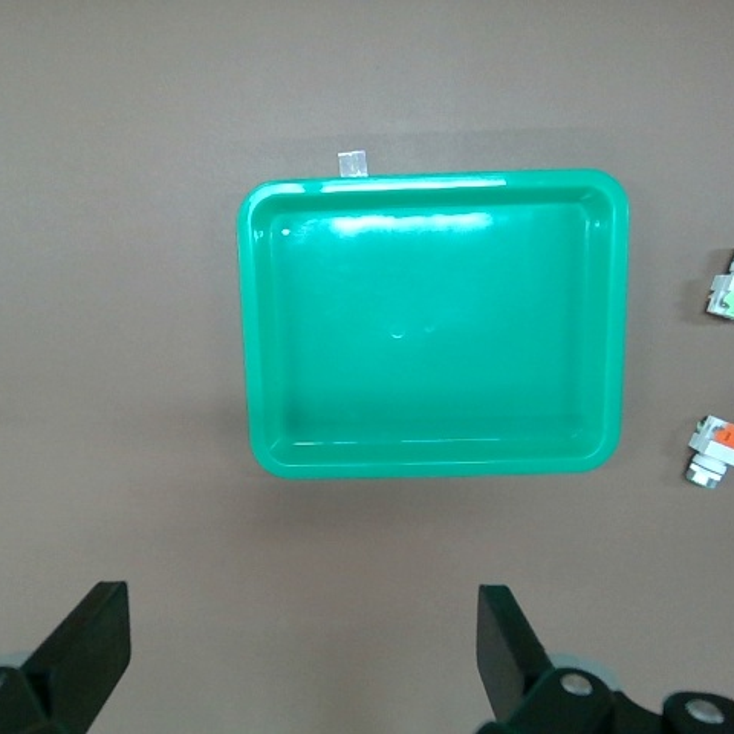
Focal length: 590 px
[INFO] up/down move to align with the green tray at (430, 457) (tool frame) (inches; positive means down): +2
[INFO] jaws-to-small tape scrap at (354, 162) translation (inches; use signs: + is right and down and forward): (+1, -8, +15)
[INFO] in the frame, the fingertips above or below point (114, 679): above
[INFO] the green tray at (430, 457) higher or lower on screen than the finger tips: higher
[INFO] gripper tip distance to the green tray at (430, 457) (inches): 16
